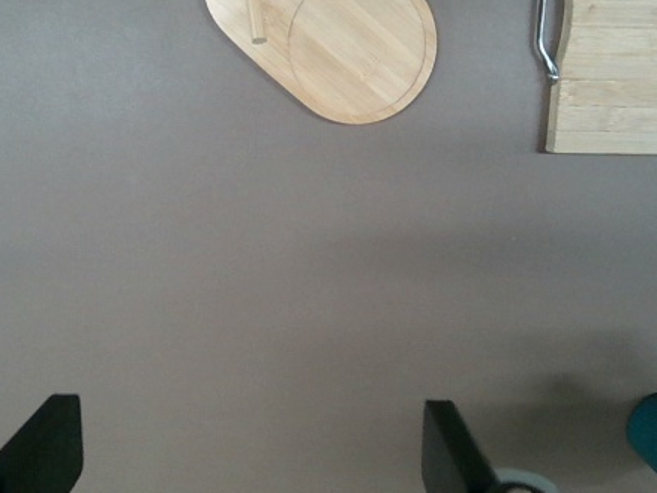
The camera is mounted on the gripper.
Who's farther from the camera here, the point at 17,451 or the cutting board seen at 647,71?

The cutting board seen at 647,71, by depth.

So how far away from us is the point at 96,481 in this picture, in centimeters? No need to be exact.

Roughly 59 centimeters.

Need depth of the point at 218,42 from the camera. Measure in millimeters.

About 493 millimeters.

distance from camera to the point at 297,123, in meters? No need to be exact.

Around 0.52 meters.

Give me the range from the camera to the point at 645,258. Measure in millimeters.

The depth is 578 millimeters.

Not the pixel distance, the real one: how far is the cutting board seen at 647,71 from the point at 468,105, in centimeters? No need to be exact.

I'd say 16 centimeters.

